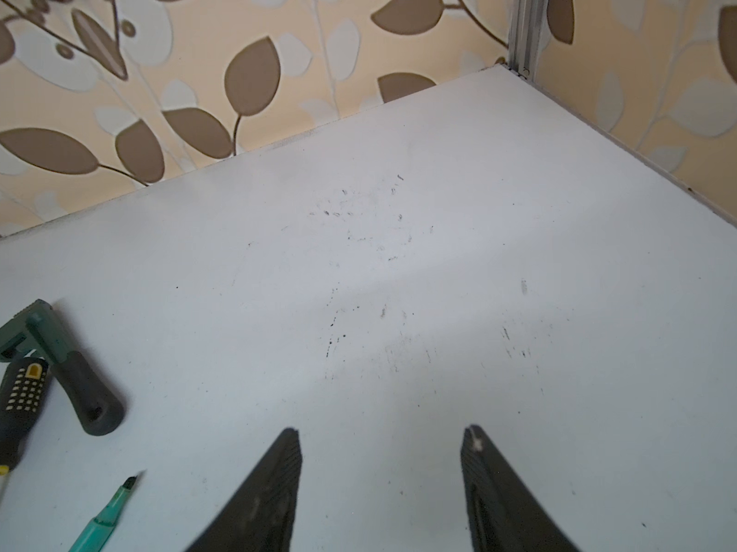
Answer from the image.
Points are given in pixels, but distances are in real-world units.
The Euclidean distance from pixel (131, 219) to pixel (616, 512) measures 603 millimeters.
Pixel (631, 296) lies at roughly 221 millimeters from the camera.
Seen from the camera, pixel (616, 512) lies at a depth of 160 millimeters.
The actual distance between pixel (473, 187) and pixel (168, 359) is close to 342 millimeters.
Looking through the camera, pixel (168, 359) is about 295 millimeters away.
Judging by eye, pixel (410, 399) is 220 millimeters from the camera.
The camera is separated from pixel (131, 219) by 470 millimeters.
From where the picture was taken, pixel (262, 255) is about 351 millimeters away.
